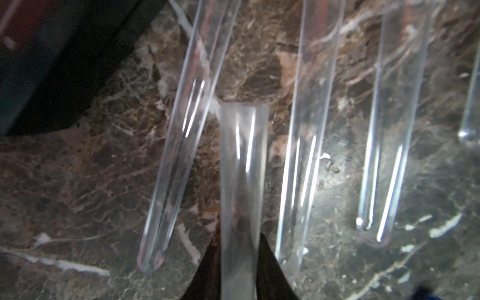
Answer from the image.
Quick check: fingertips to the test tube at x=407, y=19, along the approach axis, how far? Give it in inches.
Something like 1.0 inches.
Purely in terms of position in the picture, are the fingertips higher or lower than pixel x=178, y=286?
In the picture, the fingertips appear higher than pixel x=178, y=286.
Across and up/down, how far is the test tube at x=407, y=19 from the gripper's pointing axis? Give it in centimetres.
The gripper should go 7.5 centimetres right and 10.1 centimetres up.
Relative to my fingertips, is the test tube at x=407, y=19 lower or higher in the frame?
In the frame, the test tube at x=407, y=19 appears higher than the fingertips.
